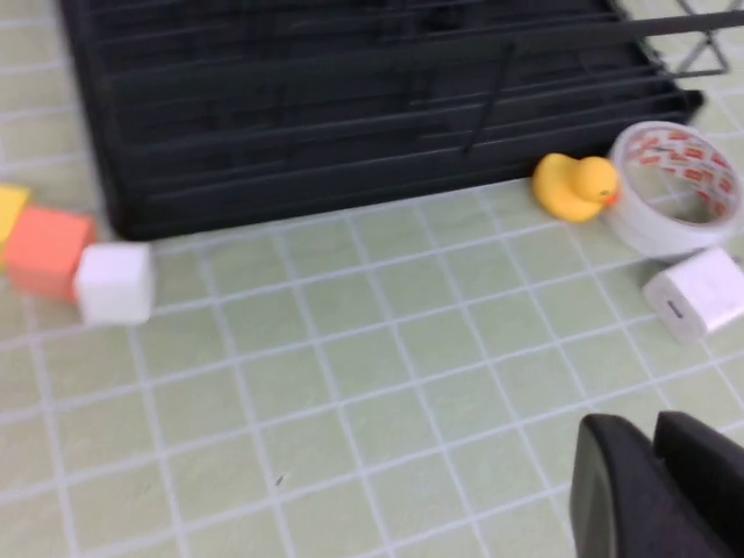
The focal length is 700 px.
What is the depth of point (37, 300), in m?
0.391
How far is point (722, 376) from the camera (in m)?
0.445
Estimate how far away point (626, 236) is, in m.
0.478
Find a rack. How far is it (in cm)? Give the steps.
Location: (349, 105)
Endpoints: (87, 120), (691, 120)
Size in pixels = 691 − 87 = 604 px
Physical size ≈ 42.3 cm
Distance = focal length × physical size ÷ size in pixels = 700 × 42.3 ÷ 604 = 49.0 cm
